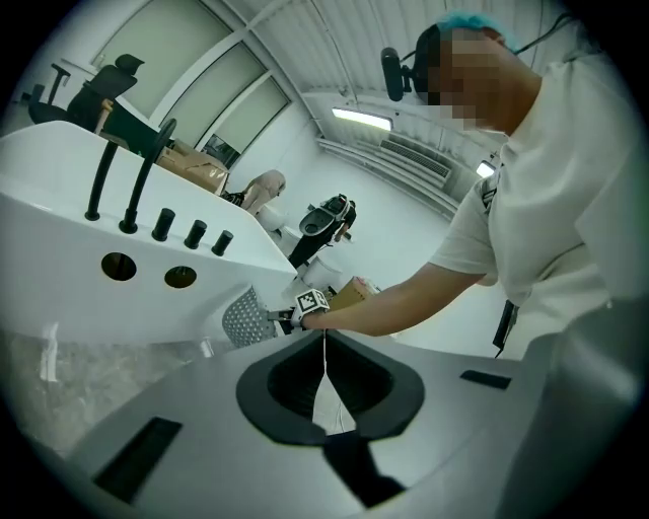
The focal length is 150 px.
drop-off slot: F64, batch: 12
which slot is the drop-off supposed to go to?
The drop-off goes to slot F64.
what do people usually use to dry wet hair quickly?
a hair dryer
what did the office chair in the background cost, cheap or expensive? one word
Unknown
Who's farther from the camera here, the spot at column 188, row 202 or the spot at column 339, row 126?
the spot at column 339, row 126
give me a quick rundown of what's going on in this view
A person in a white T-shirt and a blue hair cover is reaching an arm out next to a white tub with black fittings, near a grey perforated item. Behind them is a bright room with a black office chair, cardboard boxes and other people. The view is fisheye, with a grey and black piece of hardware up close at the bottom.
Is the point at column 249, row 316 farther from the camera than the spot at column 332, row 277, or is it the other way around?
the spot at column 332, row 277
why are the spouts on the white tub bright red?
They aren't red, the spouts on the tub are black.
